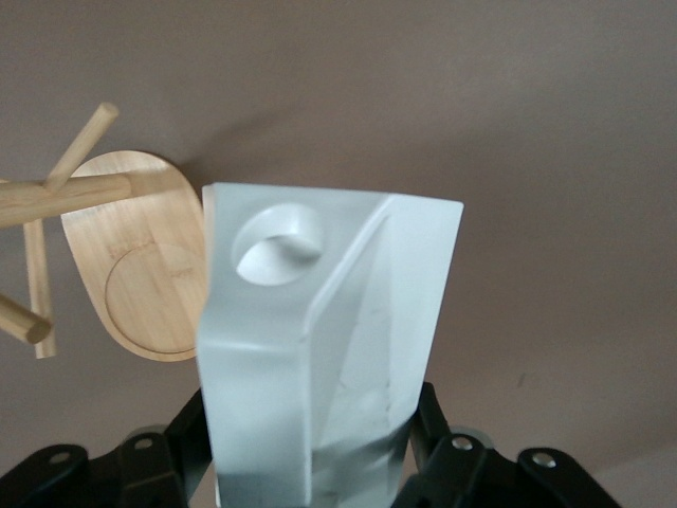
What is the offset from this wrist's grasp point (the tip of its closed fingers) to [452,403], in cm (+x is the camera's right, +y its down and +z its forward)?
(14.5, 11.5, 33.3)

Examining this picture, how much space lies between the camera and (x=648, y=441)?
21.53 inches

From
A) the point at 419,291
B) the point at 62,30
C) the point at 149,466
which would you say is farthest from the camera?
the point at 62,30

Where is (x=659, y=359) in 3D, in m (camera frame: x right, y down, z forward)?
(0.404, 0.128, 0.517)

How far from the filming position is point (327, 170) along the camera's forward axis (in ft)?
1.367

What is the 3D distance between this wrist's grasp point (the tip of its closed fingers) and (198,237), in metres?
0.289

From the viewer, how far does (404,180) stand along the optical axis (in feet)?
1.405

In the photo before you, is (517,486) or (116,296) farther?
(116,296)

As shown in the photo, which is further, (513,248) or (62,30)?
(513,248)

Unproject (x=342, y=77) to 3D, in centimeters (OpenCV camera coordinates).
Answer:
(0.0, -17.6, 39.8)

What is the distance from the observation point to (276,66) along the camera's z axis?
0.389 m

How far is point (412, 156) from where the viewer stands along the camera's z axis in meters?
0.423

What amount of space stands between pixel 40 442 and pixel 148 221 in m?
0.284

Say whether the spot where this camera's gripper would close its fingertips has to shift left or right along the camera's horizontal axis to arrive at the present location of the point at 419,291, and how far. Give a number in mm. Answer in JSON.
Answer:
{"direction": "right", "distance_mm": 40}

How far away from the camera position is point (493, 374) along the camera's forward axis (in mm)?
494

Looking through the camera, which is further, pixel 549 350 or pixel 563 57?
pixel 549 350

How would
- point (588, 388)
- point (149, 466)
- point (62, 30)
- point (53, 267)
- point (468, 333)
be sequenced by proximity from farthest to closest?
1. point (588, 388)
2. point (468, 333)
3. point (53, 267)
4. point (62, 30)
5. point (149, 466)

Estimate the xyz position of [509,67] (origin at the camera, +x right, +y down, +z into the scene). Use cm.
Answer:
(17.0, -19.5, 41.4)

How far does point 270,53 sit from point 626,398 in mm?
592

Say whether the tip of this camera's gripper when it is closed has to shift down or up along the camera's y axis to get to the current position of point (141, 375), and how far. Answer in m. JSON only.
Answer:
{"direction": "down", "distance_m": 0.065}

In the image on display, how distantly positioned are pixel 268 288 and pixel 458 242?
1.222 ft

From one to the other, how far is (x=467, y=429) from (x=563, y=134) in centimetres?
36.3

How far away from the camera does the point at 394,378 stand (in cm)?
15.8

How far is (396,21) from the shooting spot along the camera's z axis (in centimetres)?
39.2

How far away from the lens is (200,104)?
0.388 m

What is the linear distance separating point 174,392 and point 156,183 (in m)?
0.228

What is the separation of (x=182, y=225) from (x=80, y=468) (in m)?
0.326
